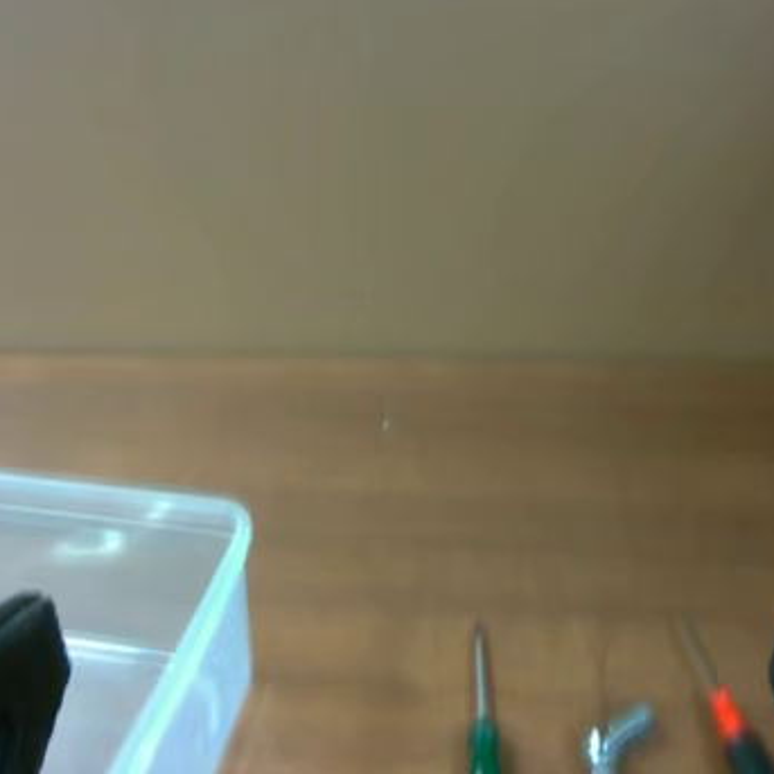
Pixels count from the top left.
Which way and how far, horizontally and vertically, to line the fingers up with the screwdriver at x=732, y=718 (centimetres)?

right by 13.5; down by 20.3

